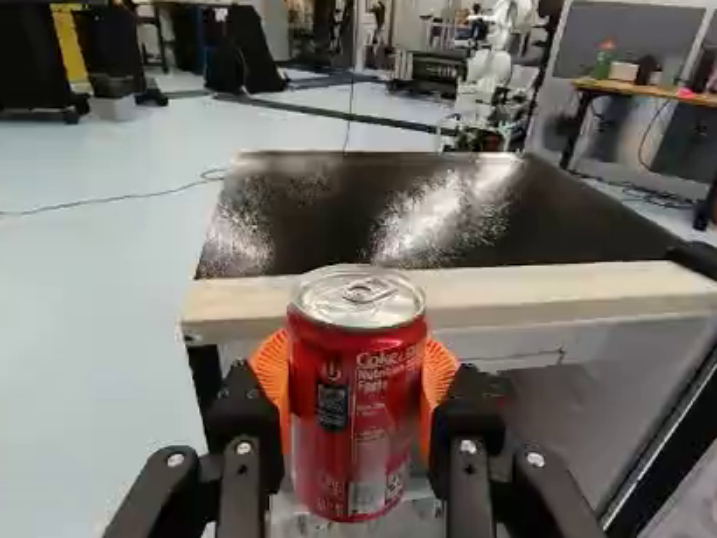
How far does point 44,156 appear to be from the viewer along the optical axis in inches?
115.26

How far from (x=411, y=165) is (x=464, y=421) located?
0.508m

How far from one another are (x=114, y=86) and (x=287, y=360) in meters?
4.475

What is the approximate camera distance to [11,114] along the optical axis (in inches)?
153.33

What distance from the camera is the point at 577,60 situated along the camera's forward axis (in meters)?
3.018

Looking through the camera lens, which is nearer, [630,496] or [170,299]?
[630,496]

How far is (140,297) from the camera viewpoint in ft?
5.171

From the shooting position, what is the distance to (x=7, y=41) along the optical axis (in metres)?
3.338

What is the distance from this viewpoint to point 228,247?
38.6cm

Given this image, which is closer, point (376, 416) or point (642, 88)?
point (376, 416)

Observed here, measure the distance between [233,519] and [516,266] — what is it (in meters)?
0.311

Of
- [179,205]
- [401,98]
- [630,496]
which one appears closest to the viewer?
[630,496]

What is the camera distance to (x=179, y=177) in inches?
106.69

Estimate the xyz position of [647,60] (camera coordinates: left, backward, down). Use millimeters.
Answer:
(-1871, -2700, -1349)

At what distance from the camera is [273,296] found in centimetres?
31.9

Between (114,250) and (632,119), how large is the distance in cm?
341.7

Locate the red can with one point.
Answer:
[355,406]

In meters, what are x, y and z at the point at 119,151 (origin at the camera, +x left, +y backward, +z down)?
(1.759, -3.108, -0.868)
